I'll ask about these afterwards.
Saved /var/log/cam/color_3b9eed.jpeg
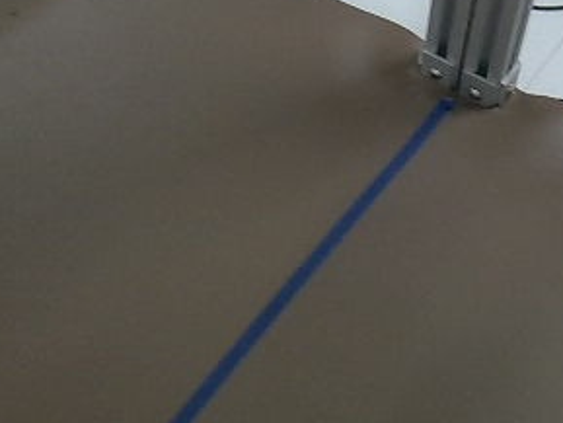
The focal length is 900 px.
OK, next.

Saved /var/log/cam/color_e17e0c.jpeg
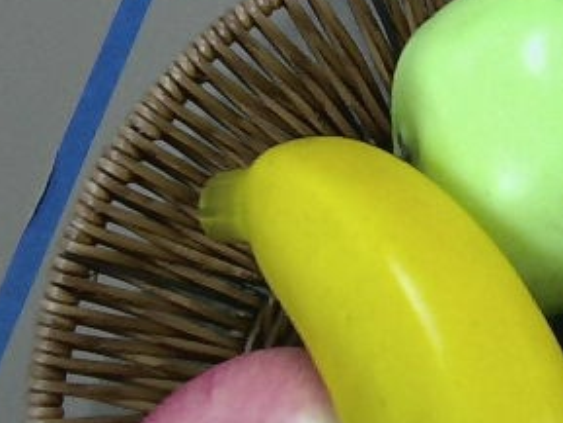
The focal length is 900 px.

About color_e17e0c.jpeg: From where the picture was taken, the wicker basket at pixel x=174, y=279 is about 25.0 centimeters away.
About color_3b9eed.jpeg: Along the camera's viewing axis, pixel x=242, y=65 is 63.4 centimeters out.
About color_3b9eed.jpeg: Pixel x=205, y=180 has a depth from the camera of 58.5 centimeters.
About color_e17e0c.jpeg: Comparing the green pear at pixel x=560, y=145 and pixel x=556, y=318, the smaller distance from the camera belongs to the green pear at pixel x=560, y=145.
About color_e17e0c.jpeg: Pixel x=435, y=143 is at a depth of 18.5 centimeters.
